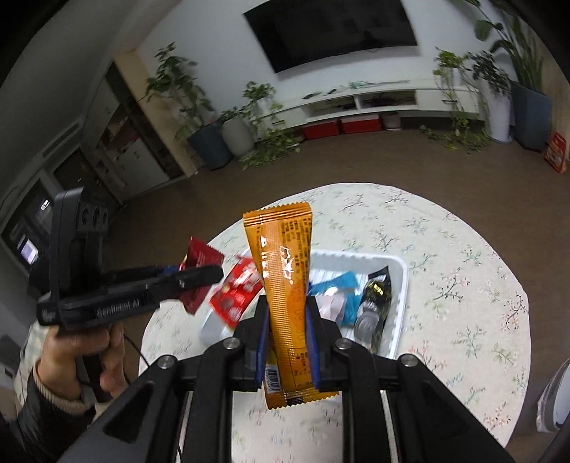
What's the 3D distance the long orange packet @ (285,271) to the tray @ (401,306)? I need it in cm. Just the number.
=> 18.3
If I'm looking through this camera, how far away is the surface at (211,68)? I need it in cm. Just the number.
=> 162.9
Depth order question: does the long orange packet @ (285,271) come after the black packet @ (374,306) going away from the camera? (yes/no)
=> No.
